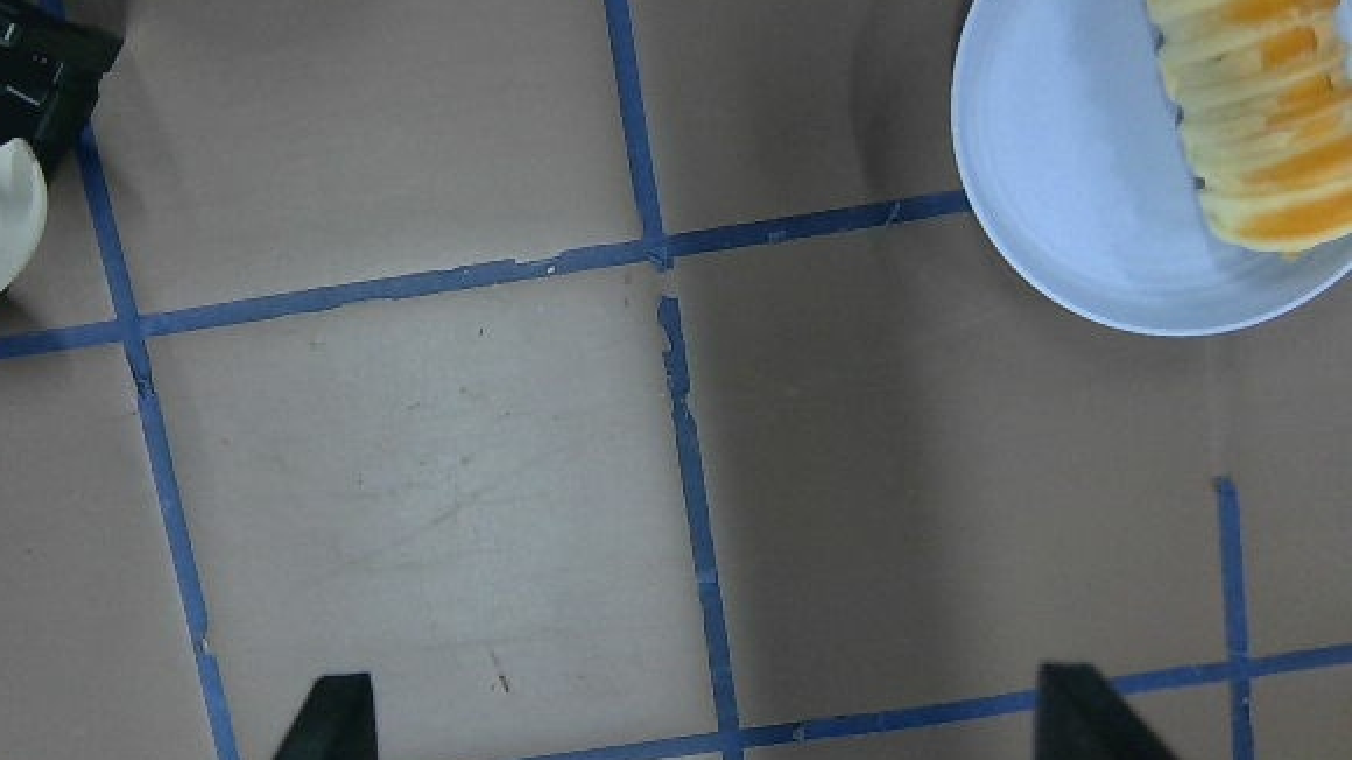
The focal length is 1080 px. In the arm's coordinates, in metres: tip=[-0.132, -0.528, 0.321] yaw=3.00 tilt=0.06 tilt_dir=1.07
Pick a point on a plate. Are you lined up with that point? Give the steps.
Plate: at (1080, 185)
Going straight down, the gripper lands at: (655, 317)
Gap right in the image ≈ 0.184 m
Gap up in the image ≈ 0.058 m
Image right, in the arm's axes = (cos(yaw), sin(yaw)) = (cos(3.00), sin(3.00)) = (-0.990, 0.141)
Image up, in the arm's axes = (-sin(yaw), cos(yaw)) = (-0.141, -0.990)
Move = gap right × image right + gap up × image up = 0.184 × (-0.990, 0.141) + 0.058 × (-0.141, -0.990) = (-0.190, -0.031) m
Goal = tip + move = (-0.132, -0.528) + (-0.190, -0.031) = (-0.322, -0.559) m
Distance to move = √((-0.190)² + (-0.031)²) = 0.193 m
Lined up (within 0.02 m)? 0.193 ≥ 0.02, so no
